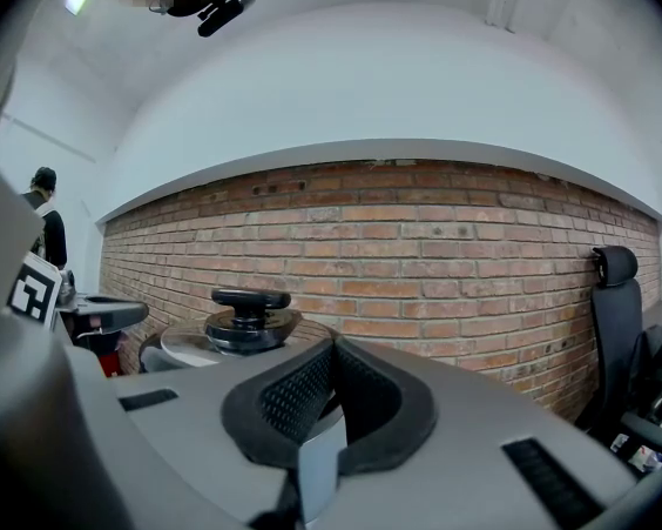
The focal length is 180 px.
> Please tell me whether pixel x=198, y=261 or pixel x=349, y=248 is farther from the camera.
Checking pixel x=198, y=261 against pixel x=349, y=248, the farther from the camera turns out to be pixel x=198, y=261.
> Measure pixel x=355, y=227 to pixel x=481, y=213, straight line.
The vector from pixel x=355, y=227 to pixel x=481, y=213 has a length of 422 mm.
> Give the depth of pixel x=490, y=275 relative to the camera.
Pixel x=490, y=275 lies at roughly 436 mm from the camera.
